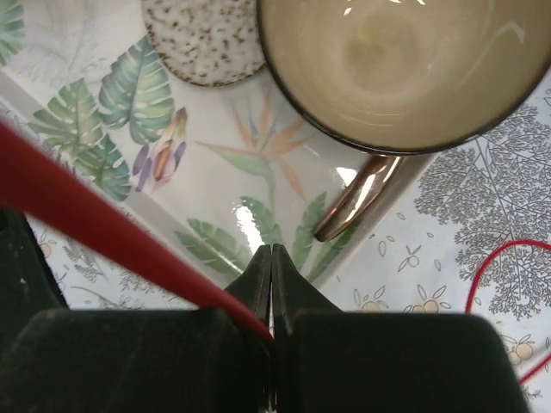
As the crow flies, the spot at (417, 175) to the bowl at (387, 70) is 6.5 cm.
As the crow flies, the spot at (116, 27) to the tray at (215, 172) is 12.0 cm.
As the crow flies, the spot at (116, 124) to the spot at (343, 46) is 15.6 cm.
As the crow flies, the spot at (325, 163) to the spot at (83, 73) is 17.7 cm.
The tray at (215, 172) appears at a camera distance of 22.2 cm.
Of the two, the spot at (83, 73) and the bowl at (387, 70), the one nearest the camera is the bowl at (387, 70).
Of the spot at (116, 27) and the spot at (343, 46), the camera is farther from the spot at (116, 27).
